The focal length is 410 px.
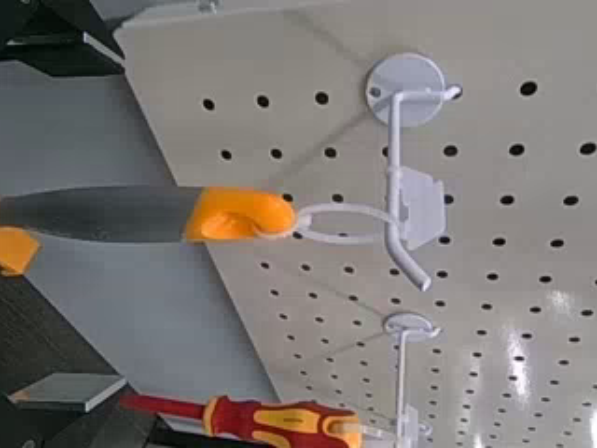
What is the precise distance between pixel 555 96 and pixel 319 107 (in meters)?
0.10

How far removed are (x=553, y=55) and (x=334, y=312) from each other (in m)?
0.21

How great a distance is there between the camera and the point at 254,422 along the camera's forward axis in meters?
0.25

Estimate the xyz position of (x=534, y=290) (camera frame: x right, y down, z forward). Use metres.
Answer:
(0.141, 0.040, 0.232)

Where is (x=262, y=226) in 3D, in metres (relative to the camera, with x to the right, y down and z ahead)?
(-0.010, 0.001, 0.118)

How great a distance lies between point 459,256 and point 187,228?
0.541 feet

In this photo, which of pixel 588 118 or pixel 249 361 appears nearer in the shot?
pixel 588 118

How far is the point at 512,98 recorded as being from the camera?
0.533 ft

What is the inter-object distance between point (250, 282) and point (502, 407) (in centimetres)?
24.1

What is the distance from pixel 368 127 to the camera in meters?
0.19

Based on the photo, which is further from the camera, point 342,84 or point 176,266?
point 176,266

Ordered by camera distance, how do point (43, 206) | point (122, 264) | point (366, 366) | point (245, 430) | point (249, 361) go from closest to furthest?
1. point (43, 206)
2. point (245, 430)
3. point (366, 366)
4. point (122, 264)
5. point (249, 361)

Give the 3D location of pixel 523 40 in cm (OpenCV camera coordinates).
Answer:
(8.5, -7.0, 14.8)

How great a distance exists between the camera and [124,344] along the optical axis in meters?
0.49

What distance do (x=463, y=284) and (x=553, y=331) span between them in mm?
73

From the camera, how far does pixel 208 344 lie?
43.9cm

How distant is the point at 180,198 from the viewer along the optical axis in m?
0.12

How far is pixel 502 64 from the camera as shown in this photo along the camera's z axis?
0.509ft

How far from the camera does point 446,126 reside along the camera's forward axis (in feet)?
0.58

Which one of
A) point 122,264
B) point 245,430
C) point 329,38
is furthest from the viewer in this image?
point 122,264

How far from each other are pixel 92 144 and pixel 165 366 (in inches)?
12.88

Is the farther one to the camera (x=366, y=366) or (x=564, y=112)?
(x=366, y=366)

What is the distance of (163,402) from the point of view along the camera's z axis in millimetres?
277
